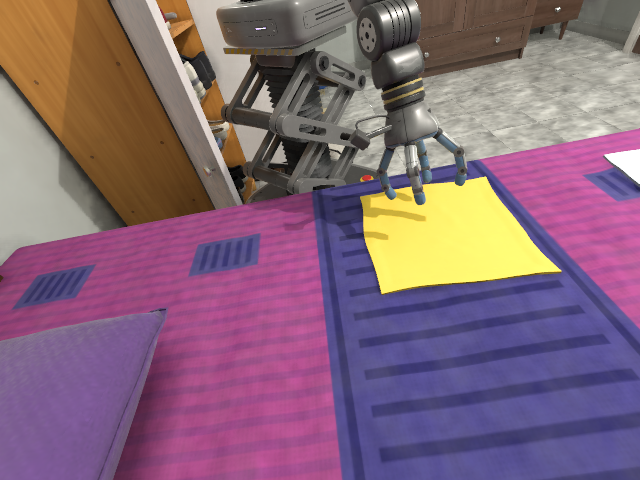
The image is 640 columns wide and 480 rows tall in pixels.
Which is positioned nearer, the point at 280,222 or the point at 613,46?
the point at 280,222

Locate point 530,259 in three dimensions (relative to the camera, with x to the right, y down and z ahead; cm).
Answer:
(30.0, 2.8, 43.8)

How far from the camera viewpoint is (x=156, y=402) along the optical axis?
0.383 m

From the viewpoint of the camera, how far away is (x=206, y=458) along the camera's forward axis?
1.091ft

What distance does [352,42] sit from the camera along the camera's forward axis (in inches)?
106.91

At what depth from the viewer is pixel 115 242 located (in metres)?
0.653

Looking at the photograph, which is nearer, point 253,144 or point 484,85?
point 253,144

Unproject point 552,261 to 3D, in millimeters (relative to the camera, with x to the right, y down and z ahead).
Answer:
(329, 30, 435)

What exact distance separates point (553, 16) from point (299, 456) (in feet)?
11.072

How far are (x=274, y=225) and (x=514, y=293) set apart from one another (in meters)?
0.408

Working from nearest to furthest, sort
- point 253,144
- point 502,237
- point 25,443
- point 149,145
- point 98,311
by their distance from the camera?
point 25,443
point 502,237
point 98,311
point 149,145
point 253,144

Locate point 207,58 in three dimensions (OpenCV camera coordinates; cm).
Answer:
(-45.2, -72.9, 123.6)

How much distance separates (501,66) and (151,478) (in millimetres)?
2993

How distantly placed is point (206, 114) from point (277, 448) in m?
1.459

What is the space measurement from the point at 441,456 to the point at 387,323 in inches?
5.91

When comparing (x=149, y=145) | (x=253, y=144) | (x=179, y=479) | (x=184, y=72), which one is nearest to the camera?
(x=179, y=479)

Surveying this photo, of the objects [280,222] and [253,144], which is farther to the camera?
[253,144]

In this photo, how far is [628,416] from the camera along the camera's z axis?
29.5 cm

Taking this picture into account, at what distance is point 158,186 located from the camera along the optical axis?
3.230ft

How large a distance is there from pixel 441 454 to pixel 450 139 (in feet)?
1.287

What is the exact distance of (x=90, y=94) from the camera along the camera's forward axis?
79.1 centimetres

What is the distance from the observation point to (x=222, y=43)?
1.269 m

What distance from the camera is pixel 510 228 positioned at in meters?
0.486
